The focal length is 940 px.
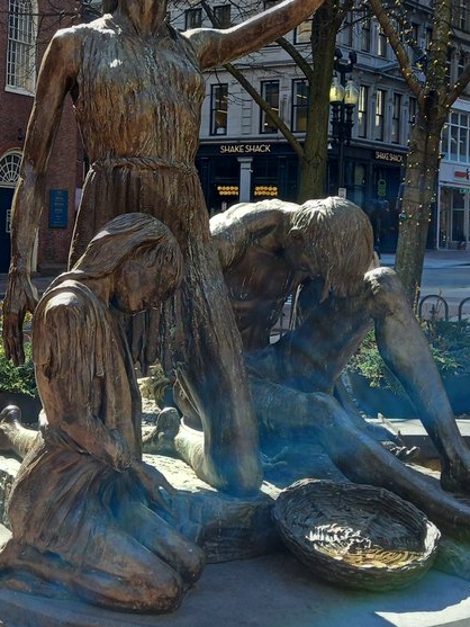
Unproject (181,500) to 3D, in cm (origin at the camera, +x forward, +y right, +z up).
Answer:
(318, -18, -61)

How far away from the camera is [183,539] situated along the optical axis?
9.52ft

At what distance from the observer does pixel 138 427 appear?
3115mm

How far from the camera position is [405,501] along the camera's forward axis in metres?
3.36

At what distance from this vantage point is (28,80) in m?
26.5

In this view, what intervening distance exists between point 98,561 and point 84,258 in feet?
3.03

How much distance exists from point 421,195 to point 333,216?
23.9 feet

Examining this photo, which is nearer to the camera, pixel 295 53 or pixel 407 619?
pixel 407 619

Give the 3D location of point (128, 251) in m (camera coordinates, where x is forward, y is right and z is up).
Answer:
(2.97, -0.34, 0.20)

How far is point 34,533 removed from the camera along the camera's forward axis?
286 centimetres

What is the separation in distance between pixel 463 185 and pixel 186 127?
5137cm

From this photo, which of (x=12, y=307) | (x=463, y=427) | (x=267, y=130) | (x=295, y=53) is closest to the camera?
(x=12, y=307)

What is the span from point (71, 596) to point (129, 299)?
891 mm

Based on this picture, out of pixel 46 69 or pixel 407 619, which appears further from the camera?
pixel 46 69

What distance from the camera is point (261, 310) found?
392cm

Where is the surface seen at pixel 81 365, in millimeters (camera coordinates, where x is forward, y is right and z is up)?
(2863, -468, -155)

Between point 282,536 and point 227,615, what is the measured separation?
0.39m

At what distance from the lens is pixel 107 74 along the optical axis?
130 inches

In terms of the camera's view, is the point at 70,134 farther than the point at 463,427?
Yes

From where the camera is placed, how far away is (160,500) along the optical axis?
3075mm

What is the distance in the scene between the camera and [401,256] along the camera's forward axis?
34.3ft

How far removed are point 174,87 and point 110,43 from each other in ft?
0.95

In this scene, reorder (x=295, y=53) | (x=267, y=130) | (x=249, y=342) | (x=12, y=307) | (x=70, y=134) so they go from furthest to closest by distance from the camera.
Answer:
(x=267, y=130)
(x=70, y=134)
(x=295, y=53)
(x=249, y=342)
(x=12, y=307)
